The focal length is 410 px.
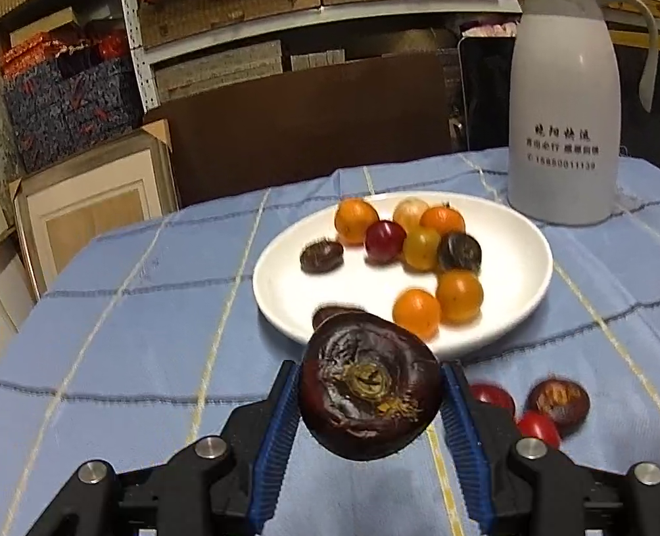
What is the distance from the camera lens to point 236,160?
3.707 feet

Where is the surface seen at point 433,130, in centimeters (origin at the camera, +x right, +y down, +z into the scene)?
(30.2, -41.2, 112.9)

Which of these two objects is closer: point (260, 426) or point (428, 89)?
point (260, 426)

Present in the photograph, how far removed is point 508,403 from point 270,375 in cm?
17.1

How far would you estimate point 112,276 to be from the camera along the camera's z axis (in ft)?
1.561

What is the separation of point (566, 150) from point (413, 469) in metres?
0.349

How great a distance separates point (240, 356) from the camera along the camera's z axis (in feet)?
1.035

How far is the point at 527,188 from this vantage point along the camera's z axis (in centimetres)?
41.9

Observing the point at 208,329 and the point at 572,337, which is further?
the point at 208,329

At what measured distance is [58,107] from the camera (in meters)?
1.086

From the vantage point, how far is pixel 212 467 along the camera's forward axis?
0.237 ft

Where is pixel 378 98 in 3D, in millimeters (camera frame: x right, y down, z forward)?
(131, -488, 1085)

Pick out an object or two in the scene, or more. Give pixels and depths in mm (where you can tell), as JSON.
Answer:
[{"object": "white plate", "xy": [507, 313]}, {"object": "dark water chestnut", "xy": [371, 397]}, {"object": "blue tabletop", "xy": [113, 339], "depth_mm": 361}, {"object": "white jug", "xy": [563, 103], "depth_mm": 340}]

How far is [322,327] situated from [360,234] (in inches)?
11.49

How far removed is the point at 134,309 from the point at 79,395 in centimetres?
12.6

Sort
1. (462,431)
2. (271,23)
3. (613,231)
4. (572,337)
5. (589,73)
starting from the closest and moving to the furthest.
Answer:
(462,431)
(572,337)
(589,73)
(613,231)
(271,23)

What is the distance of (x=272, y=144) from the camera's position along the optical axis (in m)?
1.122

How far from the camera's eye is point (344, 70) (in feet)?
3.454
